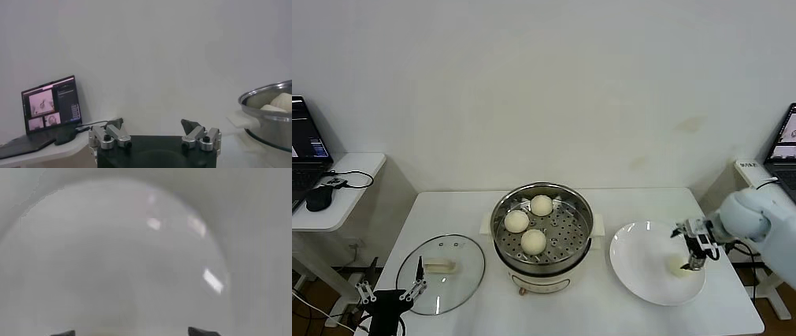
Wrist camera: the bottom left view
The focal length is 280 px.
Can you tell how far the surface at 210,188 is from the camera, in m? 0.420
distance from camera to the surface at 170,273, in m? 0.379
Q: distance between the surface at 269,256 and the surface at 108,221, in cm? 26.4
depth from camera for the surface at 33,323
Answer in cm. 31.0
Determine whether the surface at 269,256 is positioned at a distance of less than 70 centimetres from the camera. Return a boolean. true
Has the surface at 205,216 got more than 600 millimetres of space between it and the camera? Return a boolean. false
